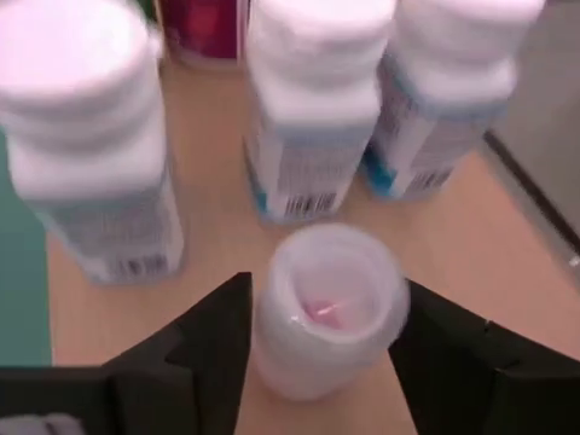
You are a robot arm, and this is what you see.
lens-to-pale lilac bottle at (325, 290) distance: 4 inches
